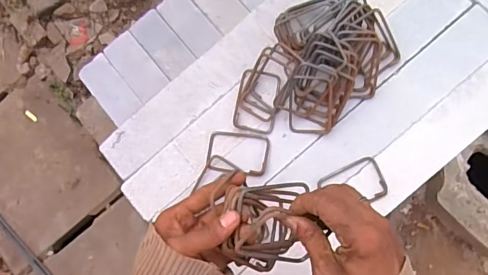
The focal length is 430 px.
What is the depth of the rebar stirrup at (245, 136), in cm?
66.3
